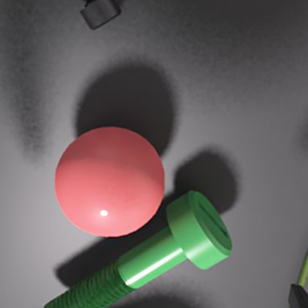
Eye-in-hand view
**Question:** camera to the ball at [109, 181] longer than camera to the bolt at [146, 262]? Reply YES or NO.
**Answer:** NO

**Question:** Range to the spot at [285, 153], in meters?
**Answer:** 0.156 meters

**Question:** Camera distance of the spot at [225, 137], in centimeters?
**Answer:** 15.3 centimeters

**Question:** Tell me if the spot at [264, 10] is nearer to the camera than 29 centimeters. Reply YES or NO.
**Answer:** YES

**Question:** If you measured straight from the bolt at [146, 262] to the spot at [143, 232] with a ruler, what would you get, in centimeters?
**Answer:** 2.2 centimeters

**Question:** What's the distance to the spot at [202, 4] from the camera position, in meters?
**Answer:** 0.130 meters

